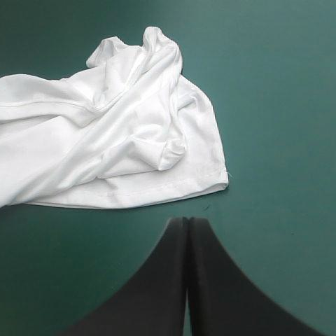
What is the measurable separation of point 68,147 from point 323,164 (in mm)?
288

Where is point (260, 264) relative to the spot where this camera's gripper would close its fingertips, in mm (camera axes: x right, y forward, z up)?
(81, 207, -65)

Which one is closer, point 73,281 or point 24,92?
point 73,281

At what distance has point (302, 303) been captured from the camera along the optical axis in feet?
1.017

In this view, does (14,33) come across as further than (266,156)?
Yes

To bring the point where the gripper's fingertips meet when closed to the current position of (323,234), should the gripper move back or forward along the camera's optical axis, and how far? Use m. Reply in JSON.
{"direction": "forward", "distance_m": 0.210}

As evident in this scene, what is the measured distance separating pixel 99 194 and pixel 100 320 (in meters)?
0.330

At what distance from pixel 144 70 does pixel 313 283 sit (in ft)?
1.032

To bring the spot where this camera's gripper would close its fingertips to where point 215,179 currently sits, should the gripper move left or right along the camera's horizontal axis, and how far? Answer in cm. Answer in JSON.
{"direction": "right", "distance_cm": 4.4}

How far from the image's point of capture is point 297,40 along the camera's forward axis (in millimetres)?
451

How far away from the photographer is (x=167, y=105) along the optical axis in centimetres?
41.5

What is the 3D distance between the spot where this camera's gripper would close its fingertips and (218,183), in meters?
0.250

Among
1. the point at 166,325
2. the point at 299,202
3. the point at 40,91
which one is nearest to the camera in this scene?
the point at 166,325

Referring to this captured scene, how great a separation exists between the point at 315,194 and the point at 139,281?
12.37 inches

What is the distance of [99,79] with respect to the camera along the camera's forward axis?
459 millimetres

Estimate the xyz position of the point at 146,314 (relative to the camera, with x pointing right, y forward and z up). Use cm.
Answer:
(-0.4, 6.7, -2.7)

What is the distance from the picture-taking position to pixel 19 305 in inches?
13.75

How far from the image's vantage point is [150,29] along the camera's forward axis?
49.4 centimetres

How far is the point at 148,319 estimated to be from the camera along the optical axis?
0.065m

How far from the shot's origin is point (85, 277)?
35.2 centimetres

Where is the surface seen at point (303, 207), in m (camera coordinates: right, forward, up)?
(0.138, 0.348, -0.039)

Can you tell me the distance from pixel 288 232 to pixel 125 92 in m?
0.247

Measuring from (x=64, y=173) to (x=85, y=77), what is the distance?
147mm

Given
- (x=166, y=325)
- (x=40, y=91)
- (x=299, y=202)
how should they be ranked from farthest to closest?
(x=40, y=91) > (x=299, y=202) > (x=166, y=325)

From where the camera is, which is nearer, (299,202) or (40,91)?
(299,202)

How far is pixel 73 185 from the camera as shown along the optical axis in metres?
0.394

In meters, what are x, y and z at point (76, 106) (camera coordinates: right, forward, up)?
(-0.113, 0.434, 0.076)
